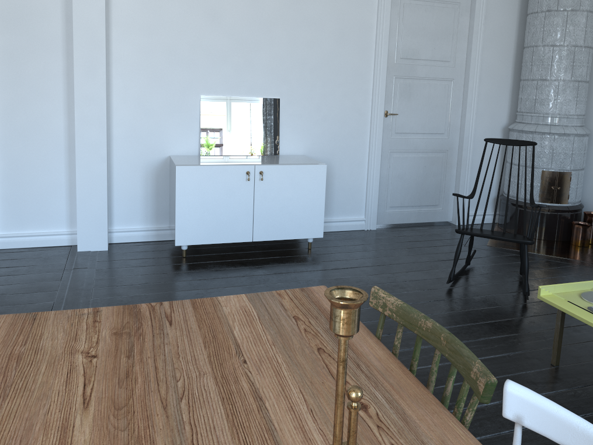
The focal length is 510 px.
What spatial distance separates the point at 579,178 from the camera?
4.88 m

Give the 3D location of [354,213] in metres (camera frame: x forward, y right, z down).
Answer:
(4.98, 0.56, -0.09)

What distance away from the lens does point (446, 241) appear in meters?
4.77

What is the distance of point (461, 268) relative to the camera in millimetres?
3973

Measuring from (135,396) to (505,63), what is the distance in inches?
201

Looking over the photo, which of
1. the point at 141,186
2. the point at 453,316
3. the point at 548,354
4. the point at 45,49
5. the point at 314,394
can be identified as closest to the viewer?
the point at 314,394

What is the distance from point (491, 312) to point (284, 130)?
228cm

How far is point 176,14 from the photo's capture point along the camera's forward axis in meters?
4.01

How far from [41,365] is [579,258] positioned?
175 inches

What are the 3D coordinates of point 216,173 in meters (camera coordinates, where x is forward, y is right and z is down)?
(3.89, -0.61, -0.37)

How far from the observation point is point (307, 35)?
4.39m

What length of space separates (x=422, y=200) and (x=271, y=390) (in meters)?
4.37

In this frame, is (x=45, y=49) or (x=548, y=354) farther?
(x=45, y=49)

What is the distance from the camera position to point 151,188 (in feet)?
14.2

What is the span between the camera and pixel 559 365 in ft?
8.92

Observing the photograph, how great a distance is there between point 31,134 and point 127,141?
2.31 feet

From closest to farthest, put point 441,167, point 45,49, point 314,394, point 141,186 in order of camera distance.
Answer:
point 314,394
point 45,49
point 141,186
point 441,167

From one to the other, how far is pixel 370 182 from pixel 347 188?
23cm

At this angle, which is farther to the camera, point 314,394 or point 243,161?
point 243,161

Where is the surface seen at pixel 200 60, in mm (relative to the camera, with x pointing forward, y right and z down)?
(4157, -803, -1342)

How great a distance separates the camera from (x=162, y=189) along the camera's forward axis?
4341mm

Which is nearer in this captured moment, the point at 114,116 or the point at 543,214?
the point at 114,116

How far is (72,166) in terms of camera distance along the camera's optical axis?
4072mm
